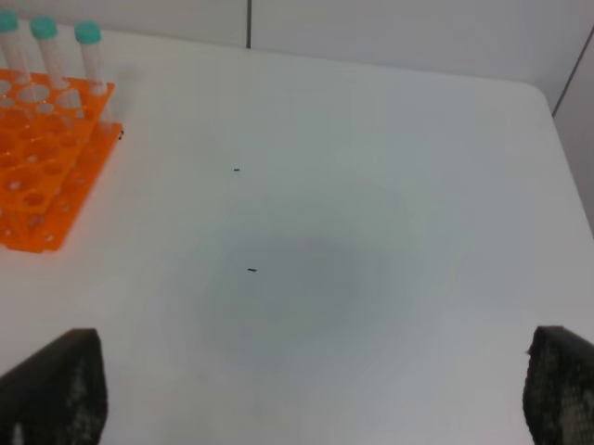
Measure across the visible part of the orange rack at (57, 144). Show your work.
Physical span ≈ 13.9 cm
Edge pixels: (60, 91), (60, 245)
Span in the image = 245 − 91 = 154 px
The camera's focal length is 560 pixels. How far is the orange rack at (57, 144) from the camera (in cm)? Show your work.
Depth = focal length × physical span / span in the image = 560 × 13.9 / 154 = 50.5 cm
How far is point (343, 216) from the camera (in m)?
0.53
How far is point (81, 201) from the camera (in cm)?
49.9
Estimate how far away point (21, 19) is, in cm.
70.7
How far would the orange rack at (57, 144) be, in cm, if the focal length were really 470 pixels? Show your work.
Depth = focal length × physical span / span in the image = 470 × 13.9 / 154 = 42.4 cm
